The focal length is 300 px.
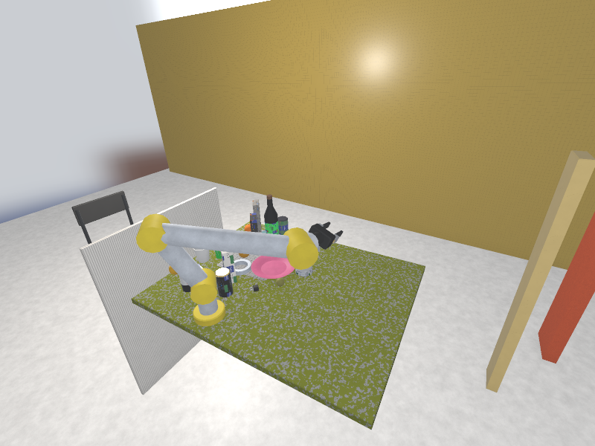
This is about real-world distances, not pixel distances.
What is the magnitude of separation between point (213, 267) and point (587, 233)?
2.174 metres

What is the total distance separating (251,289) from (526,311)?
1.400 meters

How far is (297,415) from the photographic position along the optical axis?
1741mm

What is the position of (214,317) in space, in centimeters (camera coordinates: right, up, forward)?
(-33.0, -37.4, 119.5)

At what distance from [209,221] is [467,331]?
2.060 metres

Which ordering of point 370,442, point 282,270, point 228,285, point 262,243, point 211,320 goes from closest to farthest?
point 262,243
point 211,320
point 228,285
point 282,270
point 370,442

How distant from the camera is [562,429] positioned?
1.635m

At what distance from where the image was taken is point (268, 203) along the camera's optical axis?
1.618 metres

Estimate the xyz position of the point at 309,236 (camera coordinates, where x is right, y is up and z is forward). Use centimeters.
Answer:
(3.8, -4.3, 99.7)

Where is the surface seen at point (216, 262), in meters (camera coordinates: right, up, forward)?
(-0.432, -0.211, 1.594)

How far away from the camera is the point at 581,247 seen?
181.5cm

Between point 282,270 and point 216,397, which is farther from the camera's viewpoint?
point 216,397

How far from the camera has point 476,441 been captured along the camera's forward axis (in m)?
1.593

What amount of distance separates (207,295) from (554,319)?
7.275 feet

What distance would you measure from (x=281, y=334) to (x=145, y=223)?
63.4 cm

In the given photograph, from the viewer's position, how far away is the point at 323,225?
3.895 ft

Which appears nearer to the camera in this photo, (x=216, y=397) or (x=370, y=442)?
(x=370, y=442)

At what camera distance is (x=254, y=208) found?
1797mm

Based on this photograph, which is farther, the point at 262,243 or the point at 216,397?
the point at 216,397

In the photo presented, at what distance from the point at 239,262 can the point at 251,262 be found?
66 millimetres

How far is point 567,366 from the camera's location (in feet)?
6.447

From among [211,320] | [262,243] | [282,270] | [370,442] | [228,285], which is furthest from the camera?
[370,442]

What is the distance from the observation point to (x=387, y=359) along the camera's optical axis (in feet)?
3.408
